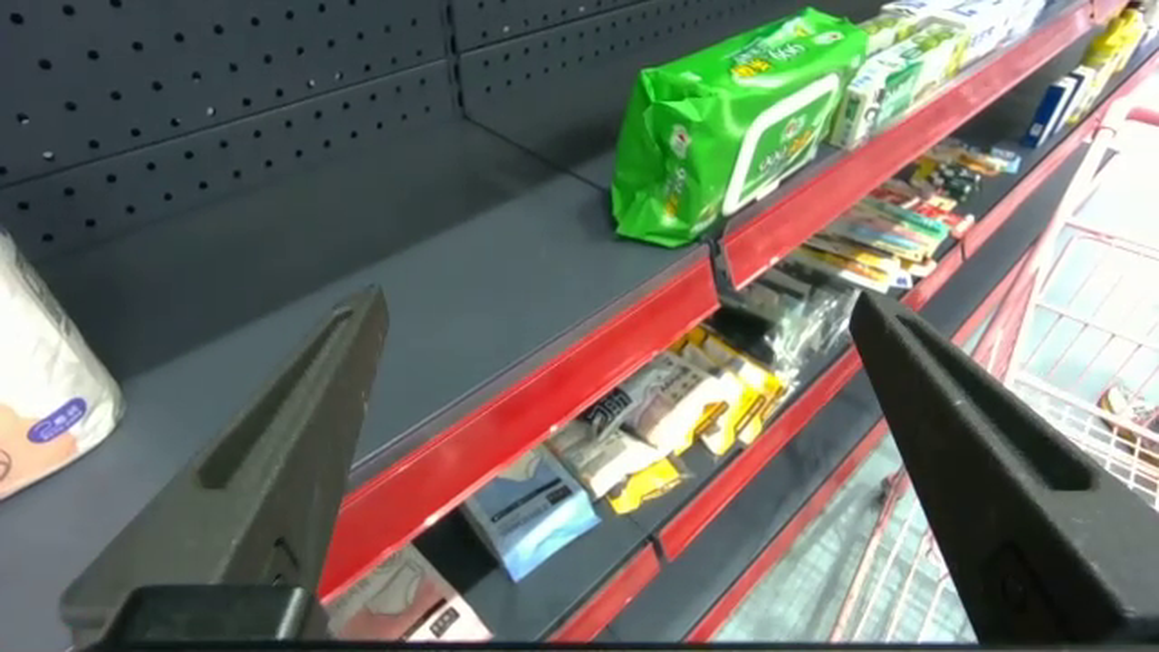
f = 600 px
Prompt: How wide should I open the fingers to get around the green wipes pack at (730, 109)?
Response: 4.2 inches

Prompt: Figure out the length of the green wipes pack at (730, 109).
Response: 7.0 inches

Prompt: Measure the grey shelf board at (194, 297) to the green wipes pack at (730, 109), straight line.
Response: 14.0 inches

